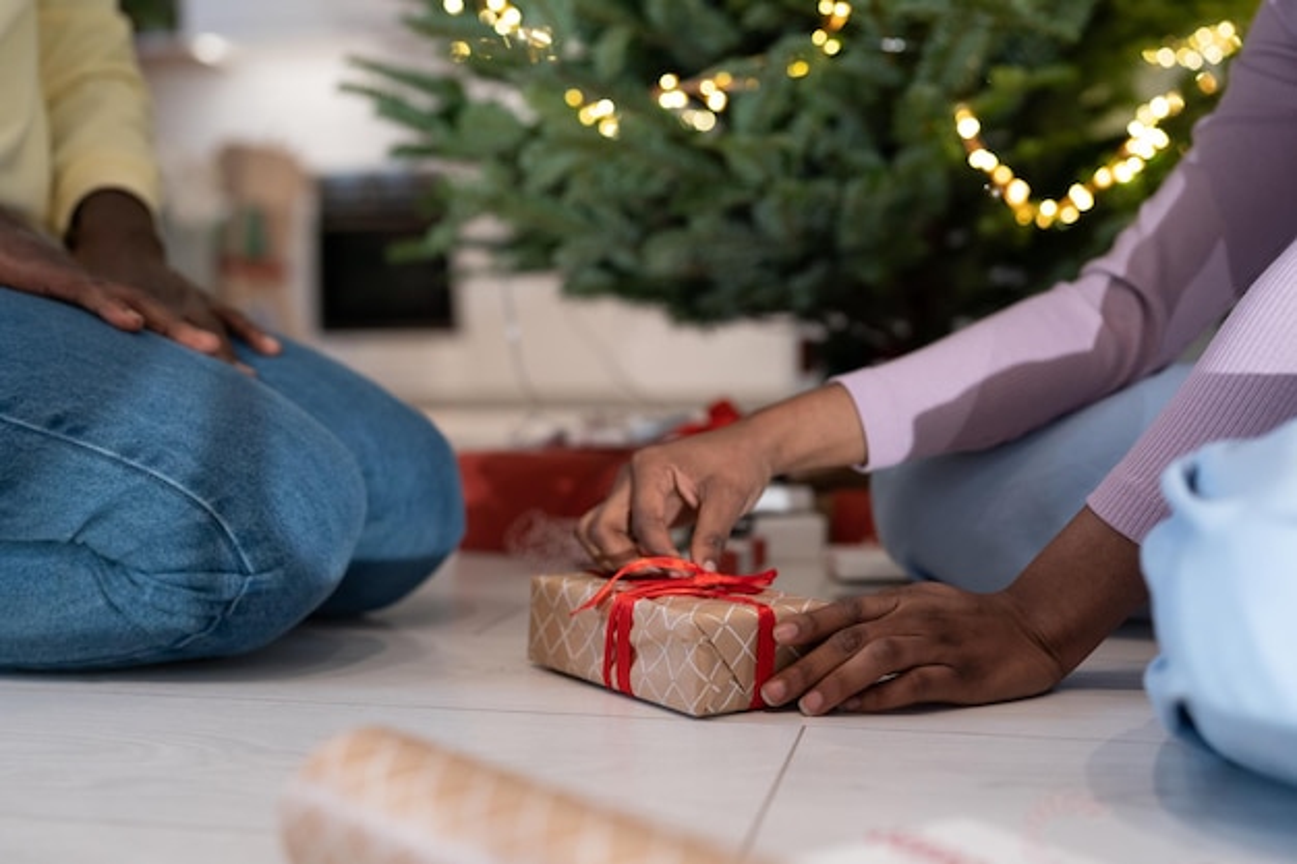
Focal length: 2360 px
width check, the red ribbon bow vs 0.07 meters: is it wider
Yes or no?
Yes.
